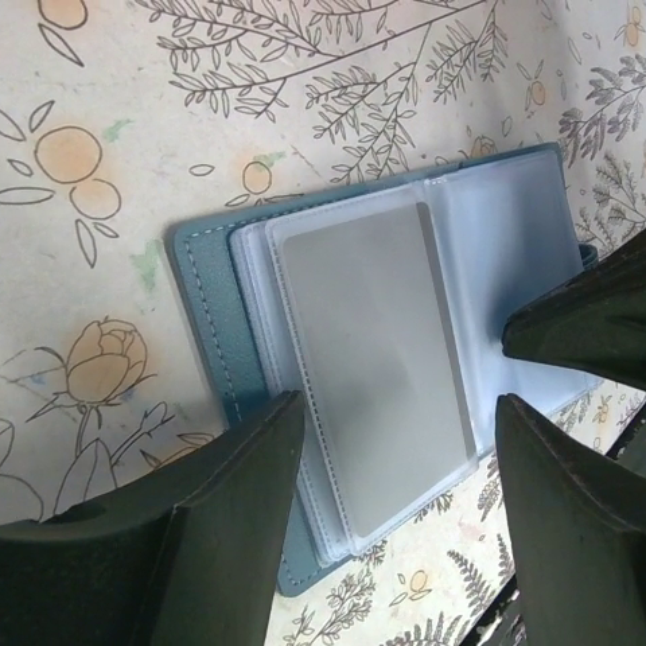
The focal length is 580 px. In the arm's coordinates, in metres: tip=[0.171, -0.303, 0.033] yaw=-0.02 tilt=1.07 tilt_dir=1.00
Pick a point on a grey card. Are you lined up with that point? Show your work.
Grey card: pixel (370, 326)
Going straight down, the gripper lands at: (356, 394)
Offset right in the image: about 0.004 m
Offset up in the image: about 0.019 m
Image right, in the arm's axes = (cos(yaw), sin(yaw)) = (cos(-0.02), sin(-0.02)) = (1.000, -0.020)
Image up, in the arm's axes = (-sin(yaw), cos(yaw)) = (0.020, 1.000)
Move = offset right * image right + offset up * image up = 0.004 * (1.000, -0.020) + 0.019 * (0.020, 1.000) = (0.004, 0.019) m
New position = tip + move = (0.171, -0.303) + (0.004, 0.019) = (0.175, -0.284) m
Length of the move = sqrt(0.004^2 + 0.019^2) = 0.019 m
Lined up (within 0.02 m)? 0.019 < 0.02, so yes
